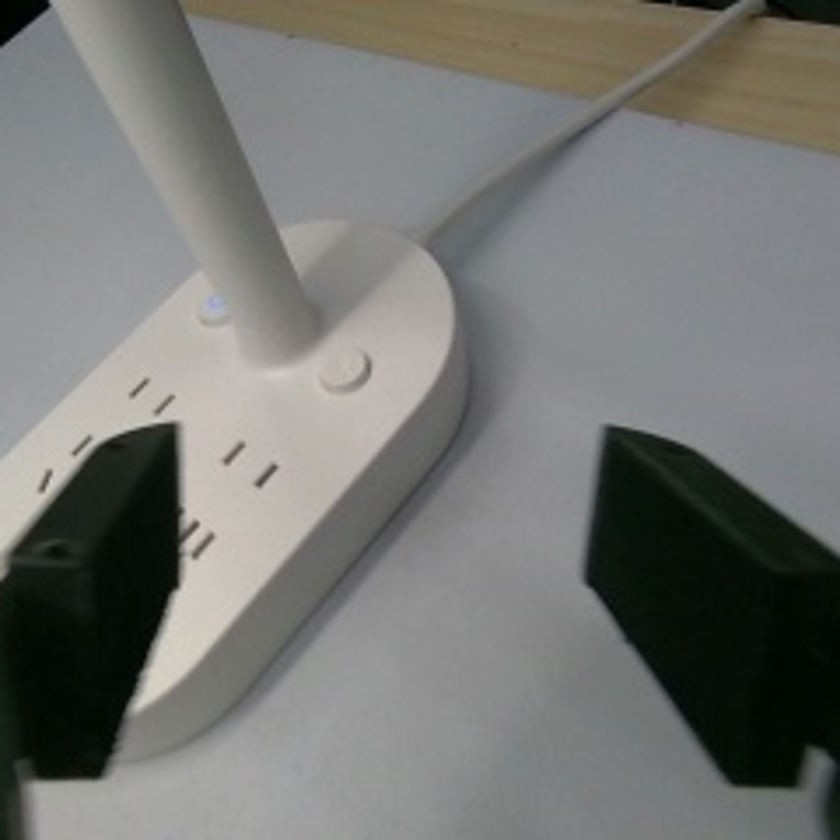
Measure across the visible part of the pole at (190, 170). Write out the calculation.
Real size ≈ 2.1 cm
Edge pixels: (158, 189), (240, 142)
Apparent size = √((240 - 158)² + (189 - 142)²) = 95 px
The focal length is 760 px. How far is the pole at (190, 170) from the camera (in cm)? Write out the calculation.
Depth = focal length · real size / apparent size = 760 · 2.1 / 95 = 16.8 cm
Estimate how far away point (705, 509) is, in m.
0.078
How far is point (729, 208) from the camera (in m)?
0.239
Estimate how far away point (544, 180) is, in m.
0.271
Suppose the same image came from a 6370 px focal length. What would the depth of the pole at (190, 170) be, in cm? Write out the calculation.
Depth = focal length · real size / apparent size = 6370 · 2.1 / 95 = 140.8 cm
